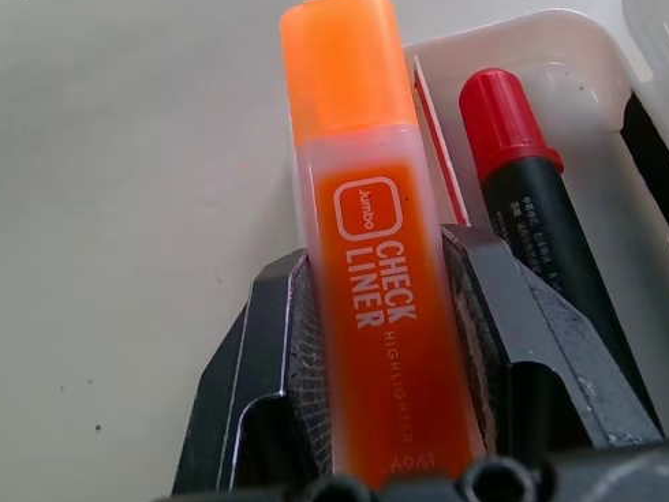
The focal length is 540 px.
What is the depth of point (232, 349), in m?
0.07
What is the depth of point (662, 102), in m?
0.14
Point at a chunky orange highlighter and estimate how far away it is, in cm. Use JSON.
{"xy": [400, 404], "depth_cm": 8.6}
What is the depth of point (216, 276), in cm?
14.6
